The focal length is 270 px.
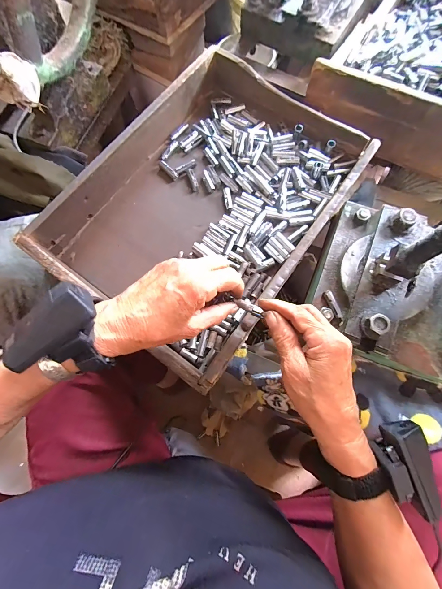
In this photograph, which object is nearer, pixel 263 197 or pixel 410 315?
pixel 410 315

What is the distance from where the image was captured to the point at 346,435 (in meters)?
0.232

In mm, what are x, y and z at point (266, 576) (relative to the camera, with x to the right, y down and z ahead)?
(35, 216, 209)

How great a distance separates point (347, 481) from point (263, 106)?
0.554 metres

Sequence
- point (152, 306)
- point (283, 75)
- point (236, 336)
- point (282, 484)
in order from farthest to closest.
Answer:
point (282, 484)
point (283, 75)
point (236, 336)
point (152, 306)

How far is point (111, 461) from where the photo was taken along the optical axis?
1.213ft

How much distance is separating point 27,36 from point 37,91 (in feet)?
0.204

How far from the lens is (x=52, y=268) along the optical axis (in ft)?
1.134

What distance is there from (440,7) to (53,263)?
37.55 inches

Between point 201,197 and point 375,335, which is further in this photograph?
point 201,197

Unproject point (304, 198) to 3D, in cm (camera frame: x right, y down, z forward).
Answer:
(13.3, -15.3, 43.5)

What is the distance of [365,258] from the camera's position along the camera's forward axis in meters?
0.376

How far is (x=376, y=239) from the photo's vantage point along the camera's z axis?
1.244 ft

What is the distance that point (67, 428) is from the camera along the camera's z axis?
34.8cm

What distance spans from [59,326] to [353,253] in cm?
36.3

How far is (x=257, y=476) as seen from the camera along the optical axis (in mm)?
733

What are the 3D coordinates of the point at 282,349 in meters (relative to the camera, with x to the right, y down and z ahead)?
(0.060, 0.053, 0.265)

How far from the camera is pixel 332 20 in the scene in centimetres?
56.5

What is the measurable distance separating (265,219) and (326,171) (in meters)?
0.130

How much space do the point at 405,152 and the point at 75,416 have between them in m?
0.687

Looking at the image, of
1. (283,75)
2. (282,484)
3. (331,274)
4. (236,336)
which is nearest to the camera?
(236,336)

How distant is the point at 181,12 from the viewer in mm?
611
